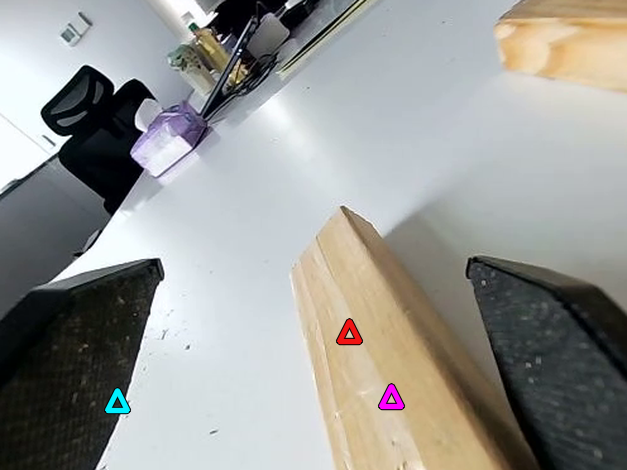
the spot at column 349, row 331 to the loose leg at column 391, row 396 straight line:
0.026 m.
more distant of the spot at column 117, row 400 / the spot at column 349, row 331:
The spot at column 349, row 331.
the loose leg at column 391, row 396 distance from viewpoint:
0.088 m.
